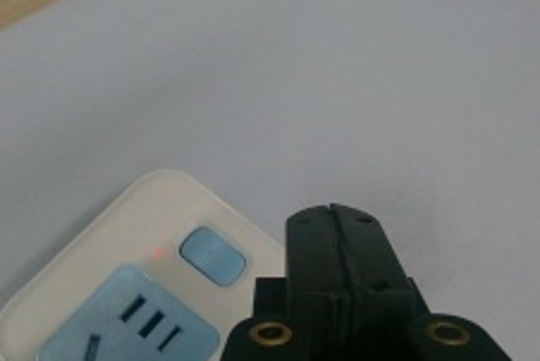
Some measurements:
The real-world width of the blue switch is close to 1.2 cm.
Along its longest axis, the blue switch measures 1.8 cm.
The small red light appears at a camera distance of 14.5 cm.
